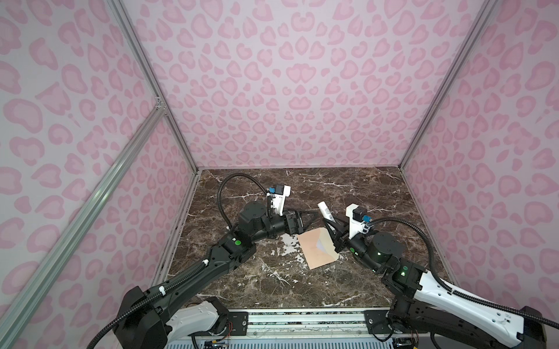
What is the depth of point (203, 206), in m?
1.073
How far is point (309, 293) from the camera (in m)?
0.813
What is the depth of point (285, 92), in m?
0.949
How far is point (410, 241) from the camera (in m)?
0.946
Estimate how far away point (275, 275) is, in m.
0.857
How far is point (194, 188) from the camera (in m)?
1.168
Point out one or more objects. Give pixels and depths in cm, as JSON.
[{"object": "aluminium frame diagonal bar", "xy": [151, 122], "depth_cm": 85.4}]
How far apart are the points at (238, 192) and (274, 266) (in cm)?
43.2
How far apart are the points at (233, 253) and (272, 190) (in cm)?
20.7
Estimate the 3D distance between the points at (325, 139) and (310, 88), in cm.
27.9
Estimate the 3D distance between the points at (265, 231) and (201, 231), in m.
0.504
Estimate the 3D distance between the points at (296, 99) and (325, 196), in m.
0.482
